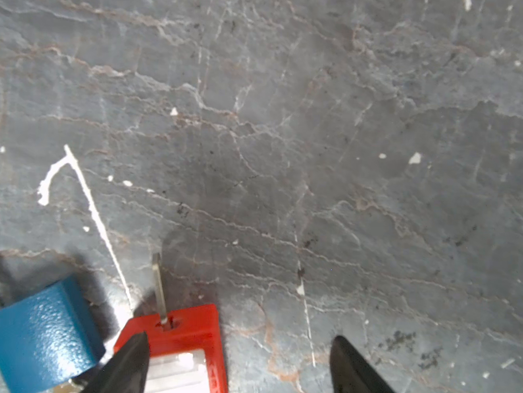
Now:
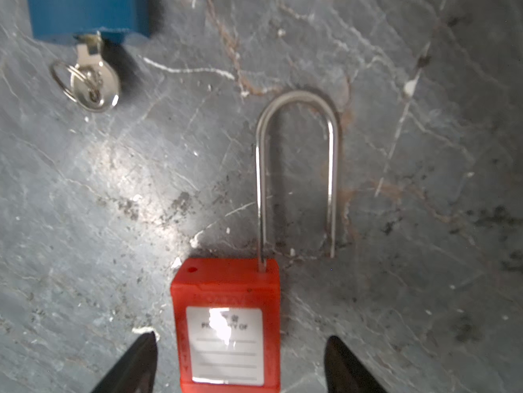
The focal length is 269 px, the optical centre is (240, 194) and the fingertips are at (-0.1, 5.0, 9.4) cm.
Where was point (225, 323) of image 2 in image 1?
out of view
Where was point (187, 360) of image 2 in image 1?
out of view
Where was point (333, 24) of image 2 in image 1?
[233, 277]
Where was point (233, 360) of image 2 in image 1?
out of view
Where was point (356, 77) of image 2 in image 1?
[263, 300]
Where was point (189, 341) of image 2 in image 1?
out of view
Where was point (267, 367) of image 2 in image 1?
out of view
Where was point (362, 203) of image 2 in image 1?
[307, 375]
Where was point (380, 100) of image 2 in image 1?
[286, 306]
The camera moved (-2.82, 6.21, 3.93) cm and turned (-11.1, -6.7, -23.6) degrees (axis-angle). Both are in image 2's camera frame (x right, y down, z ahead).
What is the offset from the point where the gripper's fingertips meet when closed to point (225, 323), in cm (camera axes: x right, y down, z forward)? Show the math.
Match in image 1: out of view, so can't triangulate
Depth ≈ 9.5 cm
Right of the camera ≈ -0.5 cm
Down from the camera ≈ 4.3 cm
Offset = (right, down, depth) - fingertips = (-0.5, 4.3, 9.5) - (-0.1, 5.0, 9.4) = (-0.4, -0.7, 0.1) cm
Would closing now pinch that exact spot? yes
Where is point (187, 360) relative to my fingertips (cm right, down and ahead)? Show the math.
Match in image 1: out of view, so can't triangulate
Depth ≈ 10.0 cm
Right of the camera ≈ -2.0 cm
Down from the camera ≈ 5.8 cm
Offset = (right, down, depth) - fingertips = (-2.0, 5.8, 10.0) - (-0.1, 5.0, 9.4) = (-1.9, 0.8, 0.6) cm
Would closing now pinch that exact spot? yes
